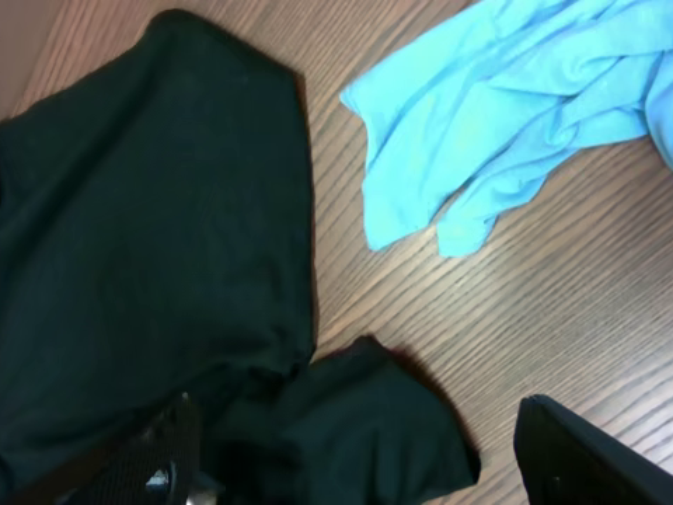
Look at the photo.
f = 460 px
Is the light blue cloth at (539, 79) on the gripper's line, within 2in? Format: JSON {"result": false}
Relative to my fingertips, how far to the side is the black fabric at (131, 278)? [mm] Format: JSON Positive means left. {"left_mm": 221}
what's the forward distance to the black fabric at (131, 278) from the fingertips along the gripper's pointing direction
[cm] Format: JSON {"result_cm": 31.6}
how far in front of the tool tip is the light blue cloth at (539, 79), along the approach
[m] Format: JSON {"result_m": 0.201}
